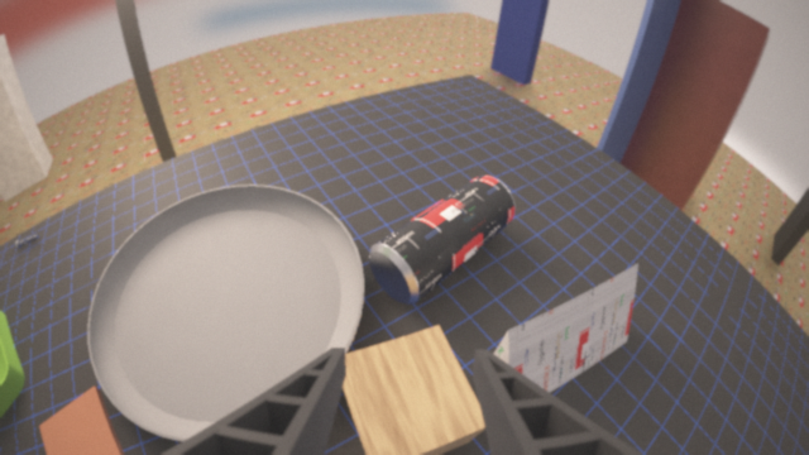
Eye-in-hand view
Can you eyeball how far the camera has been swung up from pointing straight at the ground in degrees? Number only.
45
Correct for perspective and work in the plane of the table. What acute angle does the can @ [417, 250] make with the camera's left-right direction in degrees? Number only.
44
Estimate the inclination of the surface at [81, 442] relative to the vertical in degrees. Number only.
90
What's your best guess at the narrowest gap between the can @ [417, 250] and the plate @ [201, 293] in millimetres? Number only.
6
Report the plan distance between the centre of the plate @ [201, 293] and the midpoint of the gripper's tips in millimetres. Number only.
173
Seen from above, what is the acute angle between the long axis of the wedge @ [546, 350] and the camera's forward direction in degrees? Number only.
64
